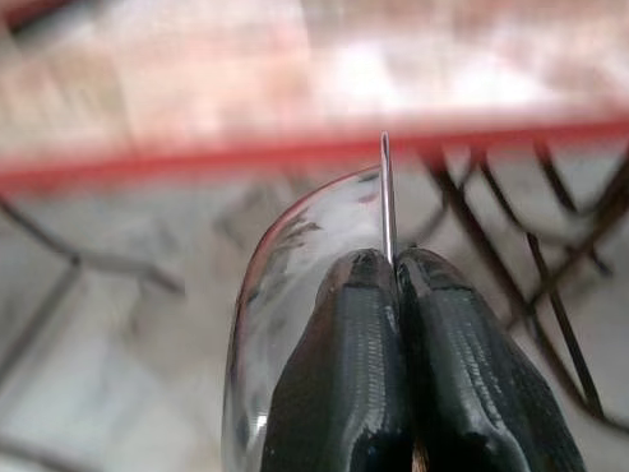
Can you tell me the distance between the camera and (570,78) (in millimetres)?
220

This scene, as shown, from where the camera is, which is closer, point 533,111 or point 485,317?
point 485,317

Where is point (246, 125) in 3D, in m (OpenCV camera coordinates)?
(-0.030, -0.049, 0.233)

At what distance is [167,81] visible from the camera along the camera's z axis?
30.1 centimetres

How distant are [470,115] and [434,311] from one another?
0.521 ft

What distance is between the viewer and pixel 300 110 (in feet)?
0.782

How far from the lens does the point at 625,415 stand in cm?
83.9

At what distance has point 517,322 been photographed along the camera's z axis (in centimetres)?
63.5

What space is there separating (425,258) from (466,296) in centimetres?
1.9

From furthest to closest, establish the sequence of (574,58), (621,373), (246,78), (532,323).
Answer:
(621,373) → (532,323) → (246,78) → (574,58)

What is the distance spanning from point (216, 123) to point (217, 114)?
0.40 inches

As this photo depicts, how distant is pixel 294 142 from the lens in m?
0.222

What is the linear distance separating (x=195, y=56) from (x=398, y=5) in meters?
0.143

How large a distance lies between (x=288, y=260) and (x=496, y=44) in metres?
0.188

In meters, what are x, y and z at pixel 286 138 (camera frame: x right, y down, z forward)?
(-0.012, -0.042, 0.222)

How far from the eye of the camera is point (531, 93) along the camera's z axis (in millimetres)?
214

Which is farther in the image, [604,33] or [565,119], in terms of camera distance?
[604,33]

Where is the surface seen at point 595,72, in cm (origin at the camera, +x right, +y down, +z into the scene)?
(12.5, -7.3, 22.0)

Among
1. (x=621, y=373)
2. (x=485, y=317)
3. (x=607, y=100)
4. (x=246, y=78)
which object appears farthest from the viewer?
(x=621, y=373)

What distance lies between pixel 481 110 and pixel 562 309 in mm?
754

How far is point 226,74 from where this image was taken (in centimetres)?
29.3

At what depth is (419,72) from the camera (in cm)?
25.2
